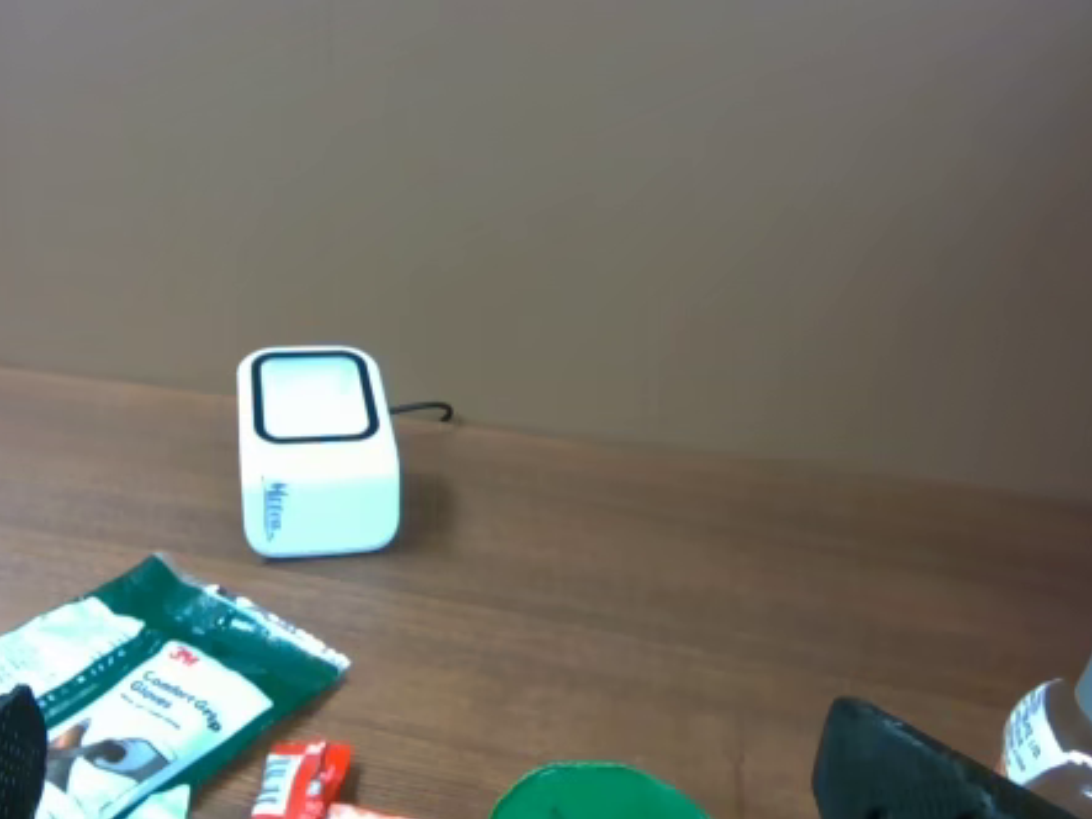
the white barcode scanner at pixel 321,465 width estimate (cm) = 8.7
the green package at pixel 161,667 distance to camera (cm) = 35.6
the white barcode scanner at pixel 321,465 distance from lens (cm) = 44.4
